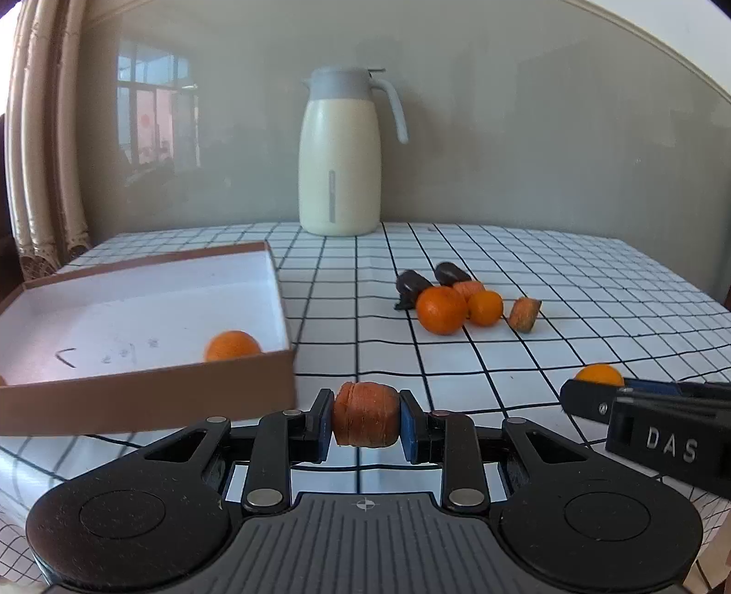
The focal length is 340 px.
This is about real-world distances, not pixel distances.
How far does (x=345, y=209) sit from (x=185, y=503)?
0.485 m

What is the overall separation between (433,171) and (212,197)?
1.384 feet

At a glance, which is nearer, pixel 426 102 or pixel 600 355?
pixel 600 355

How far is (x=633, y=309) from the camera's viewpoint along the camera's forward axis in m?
0.335

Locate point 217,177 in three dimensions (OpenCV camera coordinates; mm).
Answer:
(-282, -231, 590)

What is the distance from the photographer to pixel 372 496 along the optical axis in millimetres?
60

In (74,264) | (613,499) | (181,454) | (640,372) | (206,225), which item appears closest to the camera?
(613,499)

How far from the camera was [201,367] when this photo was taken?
165 millimetres

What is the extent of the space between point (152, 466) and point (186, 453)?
1.6 centimetres

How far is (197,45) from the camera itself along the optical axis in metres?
0.475

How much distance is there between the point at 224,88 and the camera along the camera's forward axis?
0.520m

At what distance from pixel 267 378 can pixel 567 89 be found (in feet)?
2.441

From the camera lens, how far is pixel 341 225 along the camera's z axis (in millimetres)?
515

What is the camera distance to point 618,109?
52.7cm

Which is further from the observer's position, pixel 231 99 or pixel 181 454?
pixel 231 99

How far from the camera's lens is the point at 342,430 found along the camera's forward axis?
12.7 centimetres

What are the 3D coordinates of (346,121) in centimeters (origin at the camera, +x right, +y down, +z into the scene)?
(-2.7, -25.6, 45.8)

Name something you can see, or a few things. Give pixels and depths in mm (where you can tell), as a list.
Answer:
- desk (574, 283): 395 mm
- cream thermos jug (340, 154): 473 mm
- shallow brown box (150, 389): 160 mm
- orange-coloured chunk (469, 288)
